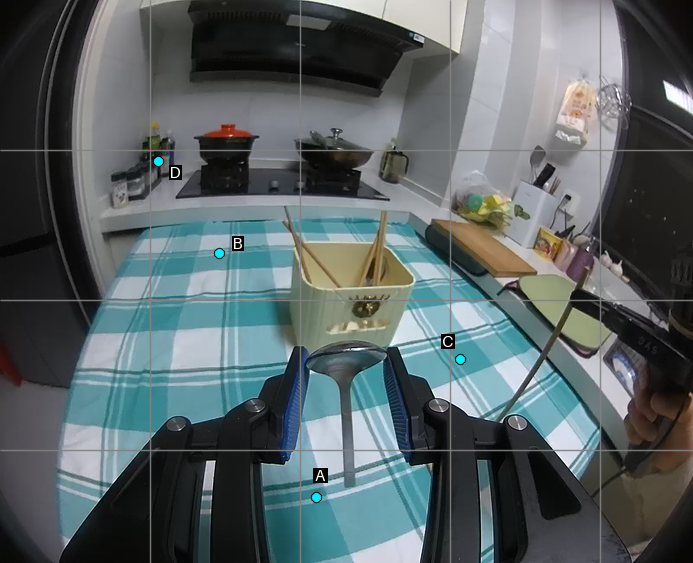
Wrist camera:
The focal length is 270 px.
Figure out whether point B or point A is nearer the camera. Point A
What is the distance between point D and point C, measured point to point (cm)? Approximately 124.5 centimeters
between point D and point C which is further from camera Point D
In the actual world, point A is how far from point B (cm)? Approximately 52.5 centimeters
